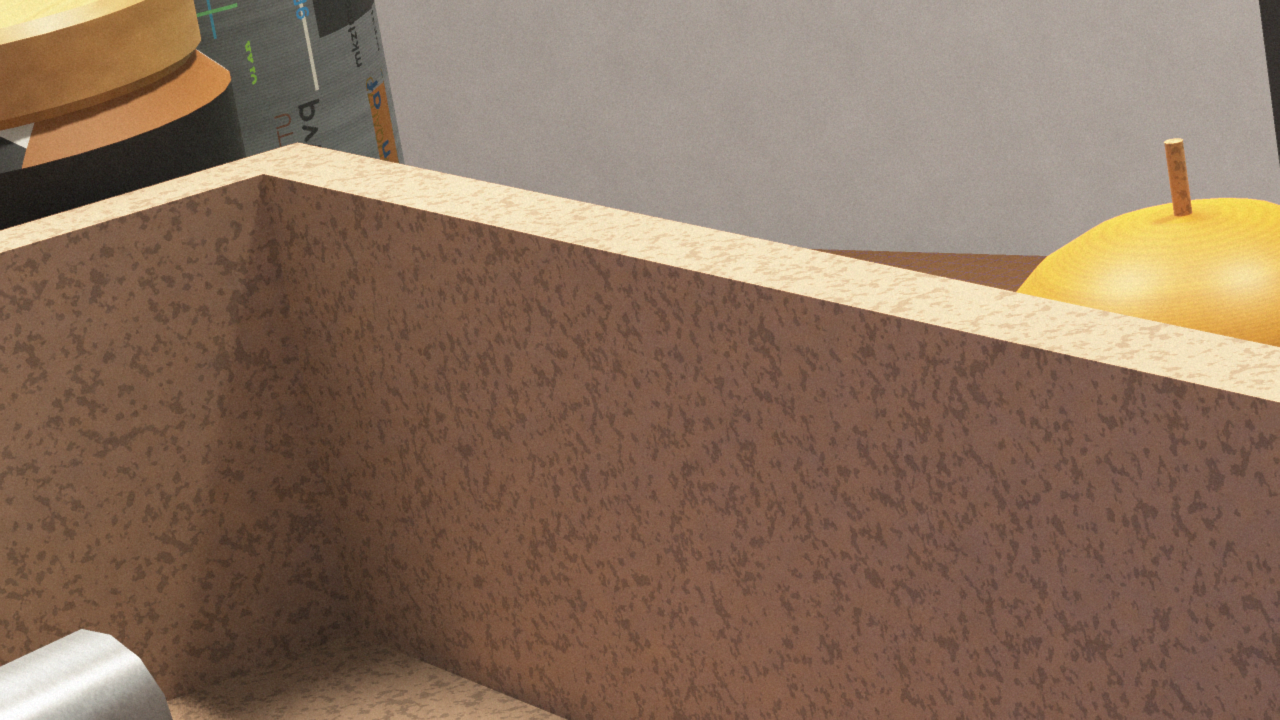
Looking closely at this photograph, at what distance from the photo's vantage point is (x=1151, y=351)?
0.448m

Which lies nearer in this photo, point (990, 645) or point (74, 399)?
point (990, 645)

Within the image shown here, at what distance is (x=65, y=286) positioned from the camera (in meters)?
0.592

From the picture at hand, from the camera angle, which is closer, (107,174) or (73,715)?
(73,715)

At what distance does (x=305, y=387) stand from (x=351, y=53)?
11.7 centimetres

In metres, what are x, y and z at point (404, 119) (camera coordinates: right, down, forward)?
(-0.253, -0.259, 4.466)

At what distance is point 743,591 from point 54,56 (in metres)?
0.151

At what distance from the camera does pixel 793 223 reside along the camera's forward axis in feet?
13.741

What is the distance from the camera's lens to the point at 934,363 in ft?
1.556

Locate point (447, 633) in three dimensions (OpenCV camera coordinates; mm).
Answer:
(-28, 39, 599)

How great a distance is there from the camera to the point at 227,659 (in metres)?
0.615

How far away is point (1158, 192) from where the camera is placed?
3911 millimetres

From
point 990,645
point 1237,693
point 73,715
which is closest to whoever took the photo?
point 1237,693

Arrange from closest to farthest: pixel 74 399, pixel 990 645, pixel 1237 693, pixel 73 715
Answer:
1. pixel 1237 693
2. pixel 990 645
3. pixel 73 715
4. pixel 74 399

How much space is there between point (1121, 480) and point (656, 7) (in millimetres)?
3774

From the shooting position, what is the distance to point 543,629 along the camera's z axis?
22.59 inches

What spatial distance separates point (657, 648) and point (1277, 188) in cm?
334.0

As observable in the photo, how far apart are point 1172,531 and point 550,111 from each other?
3.904 metres

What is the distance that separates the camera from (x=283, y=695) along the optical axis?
0.604 m

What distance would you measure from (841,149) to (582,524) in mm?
3580

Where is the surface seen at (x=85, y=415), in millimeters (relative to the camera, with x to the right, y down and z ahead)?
(-80, 8, 596)

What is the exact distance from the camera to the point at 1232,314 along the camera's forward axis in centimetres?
53.8
